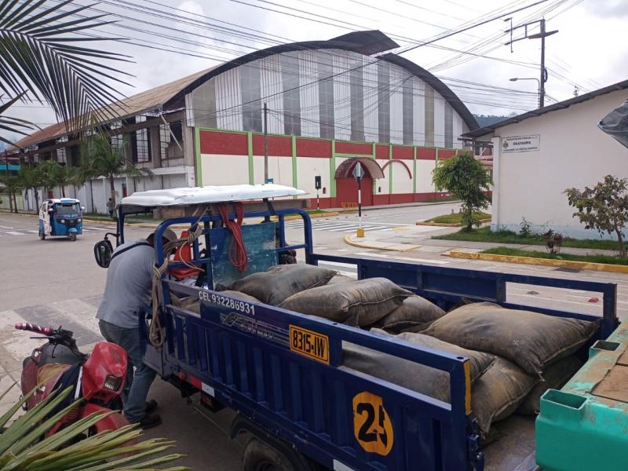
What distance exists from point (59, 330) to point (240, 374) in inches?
73.8

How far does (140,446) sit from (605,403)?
4.32 ft

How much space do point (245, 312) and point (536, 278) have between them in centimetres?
198

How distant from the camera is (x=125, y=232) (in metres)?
22.4

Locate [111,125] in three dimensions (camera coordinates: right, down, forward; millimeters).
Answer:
(-1297, -700, 3031)

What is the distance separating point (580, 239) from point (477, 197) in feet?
12.5

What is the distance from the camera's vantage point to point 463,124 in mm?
51312

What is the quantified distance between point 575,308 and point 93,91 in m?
7.59

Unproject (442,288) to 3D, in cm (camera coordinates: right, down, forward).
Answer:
(106, 44, 393)

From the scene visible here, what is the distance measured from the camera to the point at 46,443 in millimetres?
1297

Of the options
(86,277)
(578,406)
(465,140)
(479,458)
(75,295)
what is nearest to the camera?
(578,406)

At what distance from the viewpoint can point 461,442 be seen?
5.88ft

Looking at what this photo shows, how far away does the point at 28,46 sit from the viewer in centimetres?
239

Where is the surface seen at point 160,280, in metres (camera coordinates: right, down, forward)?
(-1.21, 0.36, 3.75)

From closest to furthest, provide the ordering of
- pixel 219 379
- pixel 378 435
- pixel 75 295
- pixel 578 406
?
pixel 578 406, pixel 378 435, pixel 219 379, pixel 75 295

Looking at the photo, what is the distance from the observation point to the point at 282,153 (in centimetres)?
3438

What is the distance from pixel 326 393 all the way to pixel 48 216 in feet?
67.6

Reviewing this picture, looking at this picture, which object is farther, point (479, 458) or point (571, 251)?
point (571, 251)

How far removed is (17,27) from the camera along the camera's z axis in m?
2.34

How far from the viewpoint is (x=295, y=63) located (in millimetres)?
35844

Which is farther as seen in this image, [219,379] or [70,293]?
[70,293]

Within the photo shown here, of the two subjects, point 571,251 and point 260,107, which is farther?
point 260,107

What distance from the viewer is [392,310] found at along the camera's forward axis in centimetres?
326
